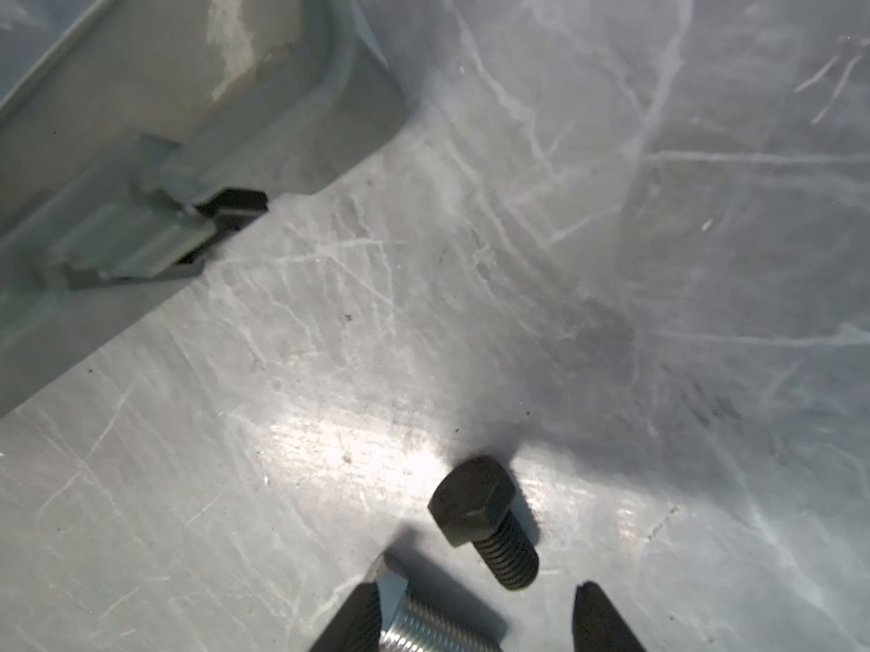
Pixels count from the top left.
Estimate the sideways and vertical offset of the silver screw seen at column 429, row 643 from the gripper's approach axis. Left 1.3cm; down 3.9cm.
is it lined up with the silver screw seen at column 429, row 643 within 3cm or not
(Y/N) N.
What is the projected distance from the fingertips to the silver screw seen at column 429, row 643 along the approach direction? 1.6cm.
